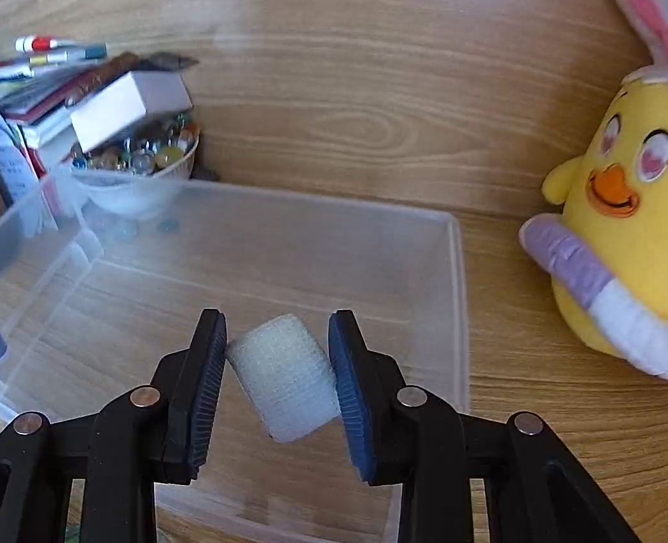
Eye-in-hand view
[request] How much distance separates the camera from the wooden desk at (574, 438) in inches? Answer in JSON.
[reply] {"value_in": 7.2}
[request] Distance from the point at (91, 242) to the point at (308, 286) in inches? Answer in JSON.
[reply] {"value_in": 6.5}
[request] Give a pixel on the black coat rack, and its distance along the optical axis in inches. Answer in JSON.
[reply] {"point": null, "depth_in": null}
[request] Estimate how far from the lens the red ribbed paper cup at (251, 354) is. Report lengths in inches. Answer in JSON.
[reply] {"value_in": null}
